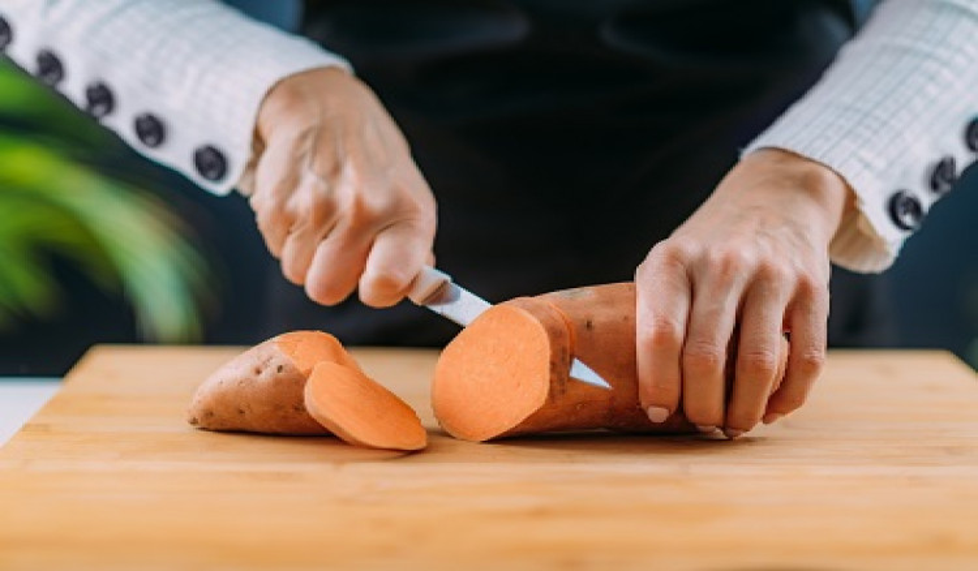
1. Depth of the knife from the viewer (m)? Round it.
1.2m
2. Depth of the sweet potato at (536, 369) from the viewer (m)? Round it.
1.1m
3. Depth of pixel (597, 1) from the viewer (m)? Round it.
1.3m
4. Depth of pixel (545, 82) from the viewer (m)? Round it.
1.4m
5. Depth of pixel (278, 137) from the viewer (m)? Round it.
1.2m
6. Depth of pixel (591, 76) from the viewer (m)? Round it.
1.4m
